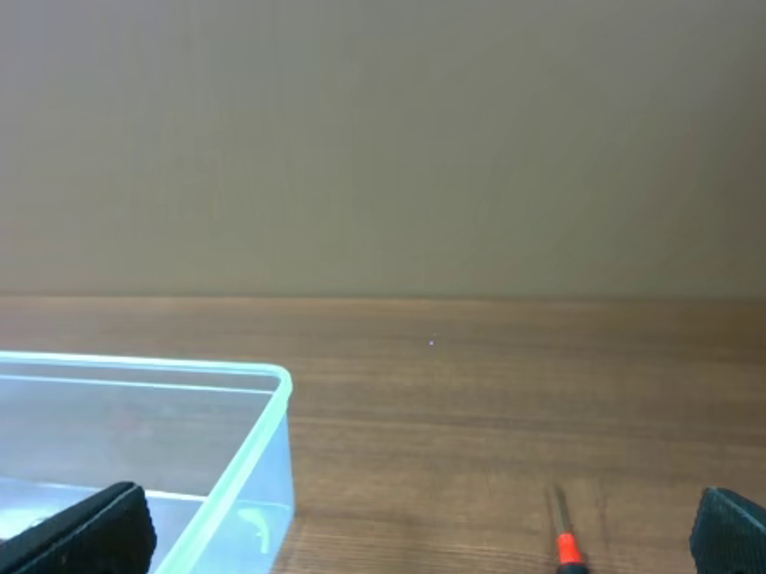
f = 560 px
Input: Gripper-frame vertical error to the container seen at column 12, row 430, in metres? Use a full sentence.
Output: The TCP, moving up or down in the gripper's own frame to center on the container seen at column 12, row 430, needs to go 0.151m down.
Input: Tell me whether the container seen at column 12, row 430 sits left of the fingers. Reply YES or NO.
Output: YES
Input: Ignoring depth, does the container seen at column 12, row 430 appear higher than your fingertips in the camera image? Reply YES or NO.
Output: YES.
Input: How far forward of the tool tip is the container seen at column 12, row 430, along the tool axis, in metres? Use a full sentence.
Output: The approach-axis offset between the TCP and the container seen at column 12, row 430 is 0.222m.
